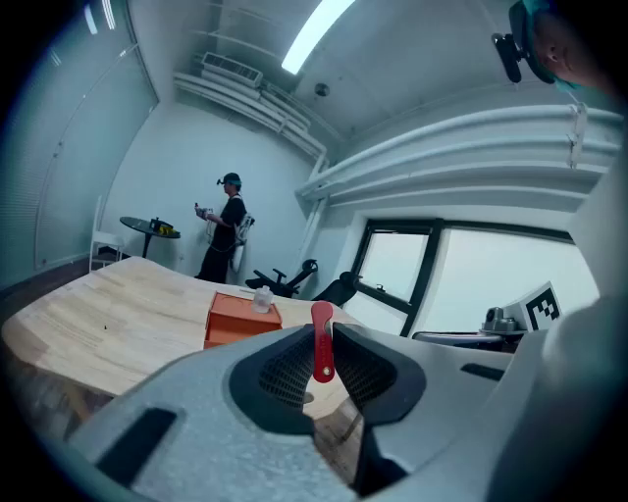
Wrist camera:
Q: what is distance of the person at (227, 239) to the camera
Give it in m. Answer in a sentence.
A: It's roughly 1.62 metres from the lens.
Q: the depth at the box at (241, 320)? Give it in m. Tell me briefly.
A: Around 0.41 metres.
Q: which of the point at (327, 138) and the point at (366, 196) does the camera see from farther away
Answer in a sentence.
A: That's the point at (327, 138).
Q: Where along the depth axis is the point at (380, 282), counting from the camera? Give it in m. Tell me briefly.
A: 1.59 metres from the camera.
